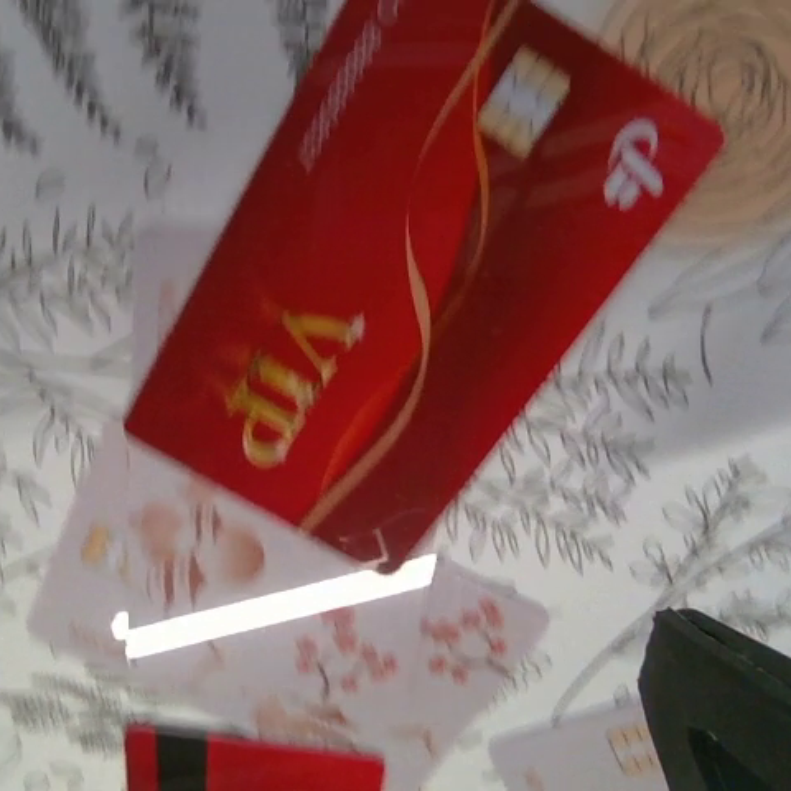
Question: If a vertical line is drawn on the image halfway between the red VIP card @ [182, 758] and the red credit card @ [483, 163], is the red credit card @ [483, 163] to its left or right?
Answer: Right

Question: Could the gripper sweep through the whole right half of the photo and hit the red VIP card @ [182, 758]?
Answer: No

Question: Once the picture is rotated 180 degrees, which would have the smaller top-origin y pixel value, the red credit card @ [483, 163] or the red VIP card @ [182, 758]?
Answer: The red VIP card

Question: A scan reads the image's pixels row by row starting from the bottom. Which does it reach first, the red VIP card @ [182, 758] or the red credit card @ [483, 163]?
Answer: The red VIP card

